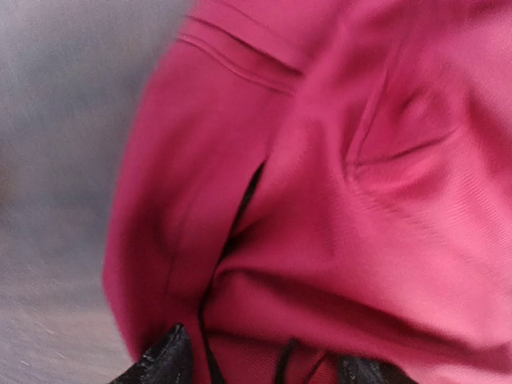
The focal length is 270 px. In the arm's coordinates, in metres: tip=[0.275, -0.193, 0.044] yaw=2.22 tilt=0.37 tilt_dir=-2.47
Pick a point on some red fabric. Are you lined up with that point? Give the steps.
Red fabric: at (370, 240)
Spot straight below the gripper: (266, 304)
Gap right in the picture ~ 0.039 m
Gap up in the picture ~ 0.038 m
Picture right, in the arm's axes = (cos(yaw), sin(yaw)) = (cos(2.22), sin(2.22)) = (-0.605, 0.797)
Picture up, in the arm's axes = (-sin(yaw), cos(yaw)) = (-0.797, -0.605)
Move = gap right * picture right + gap up * picture up = 0.039 * (-0.605, 0.797) + 0.038 * (-0.797, -0.605) = (-0.054, 0.008) m
Target = tip + move = (0.275, -0.193) + (-0.054, 0.008) = (0.221, -0.185) m
Distance to move = sqrt((-0.054)**2 + 0.008**2) = 0.055 m
Lined up (within 0.02 m)? 0.055 >= 0.02, so no
